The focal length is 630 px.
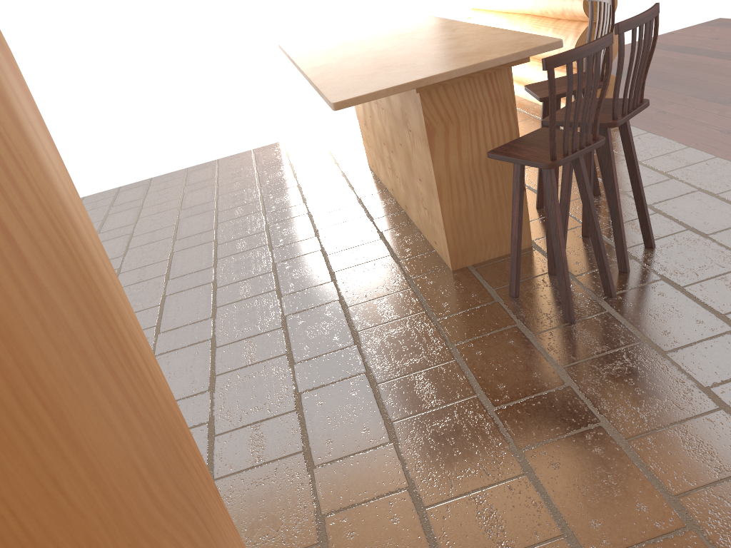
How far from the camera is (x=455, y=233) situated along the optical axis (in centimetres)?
383

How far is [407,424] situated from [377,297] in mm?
1181

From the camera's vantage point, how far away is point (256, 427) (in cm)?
302

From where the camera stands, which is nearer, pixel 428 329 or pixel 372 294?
pixel 428 329

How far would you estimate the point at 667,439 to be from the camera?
2404 mm

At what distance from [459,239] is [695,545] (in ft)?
7.17

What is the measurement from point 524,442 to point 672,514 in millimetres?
595

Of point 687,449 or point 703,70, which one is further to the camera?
point 703,70

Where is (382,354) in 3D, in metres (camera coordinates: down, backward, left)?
(0.42, -3.31, -0.09)

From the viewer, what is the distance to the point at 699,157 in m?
4.59

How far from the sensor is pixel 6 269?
0.57 metres

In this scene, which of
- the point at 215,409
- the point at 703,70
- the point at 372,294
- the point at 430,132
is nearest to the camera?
the point at 215,409

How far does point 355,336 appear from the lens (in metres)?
3.53

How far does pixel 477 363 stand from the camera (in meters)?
3.07

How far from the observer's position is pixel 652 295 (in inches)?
128

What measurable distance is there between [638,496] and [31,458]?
2.15 meters

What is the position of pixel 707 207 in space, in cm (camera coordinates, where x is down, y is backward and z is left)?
(-41, -392, -211)

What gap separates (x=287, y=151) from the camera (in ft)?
23.9

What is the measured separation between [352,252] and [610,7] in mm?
2214

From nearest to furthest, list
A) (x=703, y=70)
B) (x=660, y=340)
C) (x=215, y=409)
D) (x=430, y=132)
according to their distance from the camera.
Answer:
(x=660, y=340)
(x=215, y=409)
(x=430, y=132)
(x=703, y=70)

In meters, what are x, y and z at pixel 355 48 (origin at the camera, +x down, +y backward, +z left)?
(-1.59, -4.45, 0.07)

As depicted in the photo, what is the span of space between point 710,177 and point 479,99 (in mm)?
1880

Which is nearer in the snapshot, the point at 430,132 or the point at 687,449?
the point at 687,449
